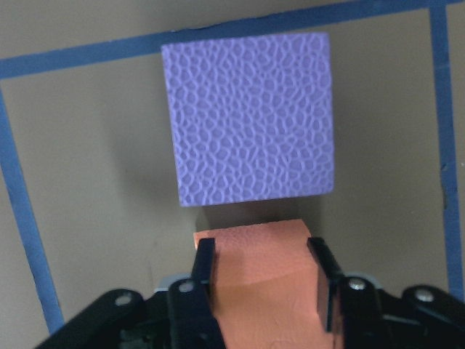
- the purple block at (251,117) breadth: 5.9 cm
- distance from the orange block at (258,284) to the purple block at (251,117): 6.4 cm
